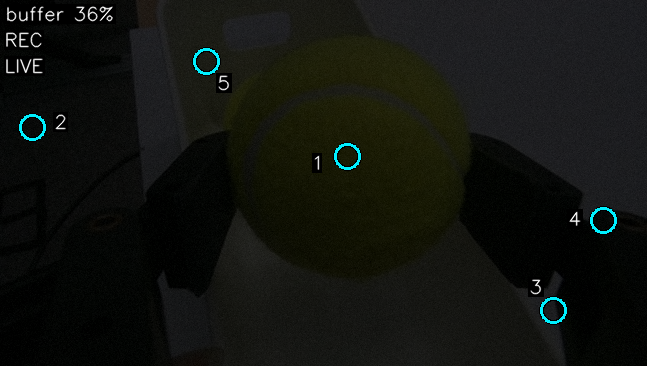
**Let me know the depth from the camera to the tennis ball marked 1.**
roughly 7.5 centimetres

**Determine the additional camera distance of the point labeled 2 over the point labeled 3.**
roughly 81.0 centimetres

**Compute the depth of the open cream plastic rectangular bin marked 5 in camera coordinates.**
roughly 19.9 centimetres

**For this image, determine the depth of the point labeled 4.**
roughly 6.8 centimetres

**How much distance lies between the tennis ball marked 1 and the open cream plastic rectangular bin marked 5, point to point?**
roughly 16.0 centimetres

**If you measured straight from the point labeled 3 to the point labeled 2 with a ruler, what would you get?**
roughly 132.4 centimetres

